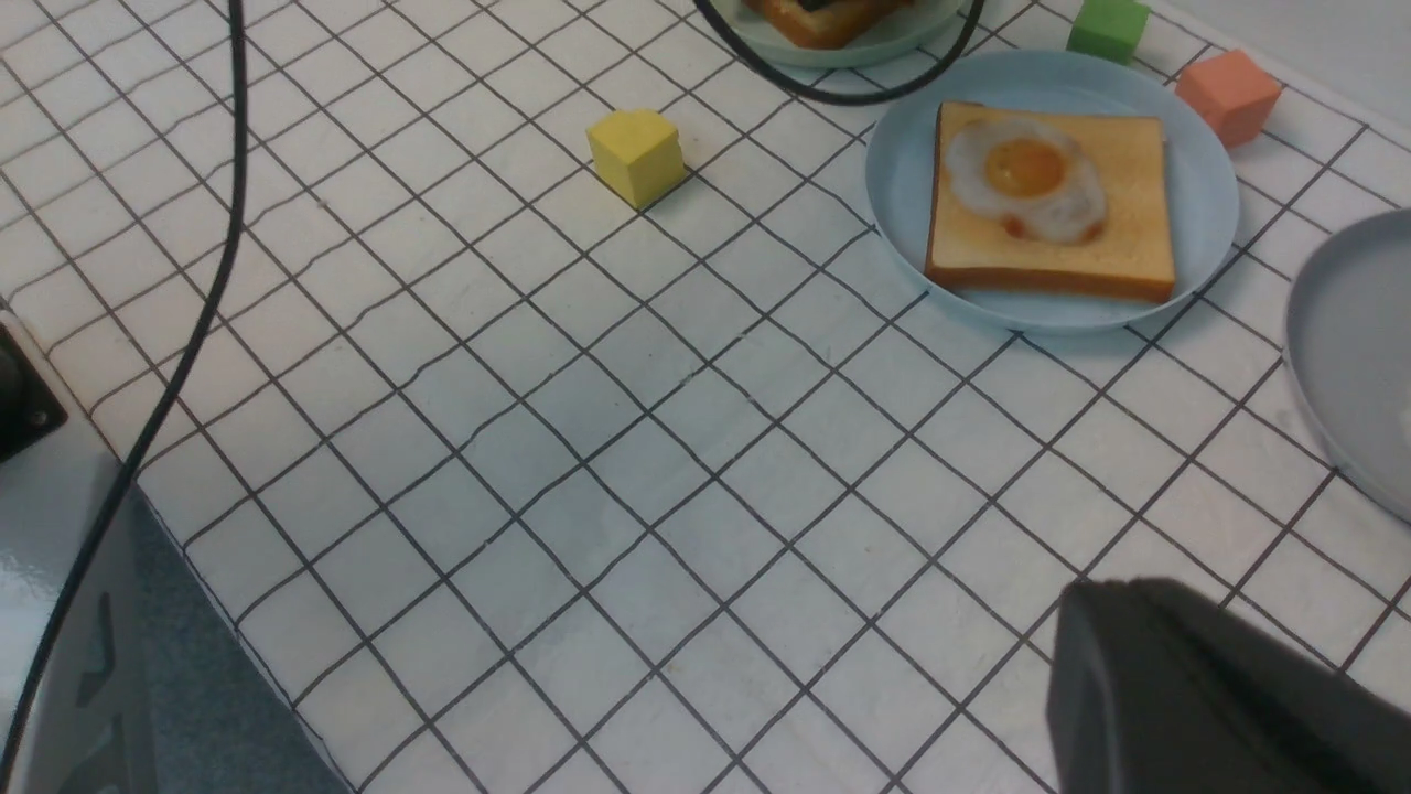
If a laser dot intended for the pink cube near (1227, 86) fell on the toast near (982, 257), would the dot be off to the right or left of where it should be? left
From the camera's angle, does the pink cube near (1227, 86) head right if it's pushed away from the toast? yes
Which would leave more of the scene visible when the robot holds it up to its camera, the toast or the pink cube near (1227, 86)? the pink cube
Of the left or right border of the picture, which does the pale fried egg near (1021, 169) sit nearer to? right
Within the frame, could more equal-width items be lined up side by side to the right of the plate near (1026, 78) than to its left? no
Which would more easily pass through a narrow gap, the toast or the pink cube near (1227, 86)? the pink cube
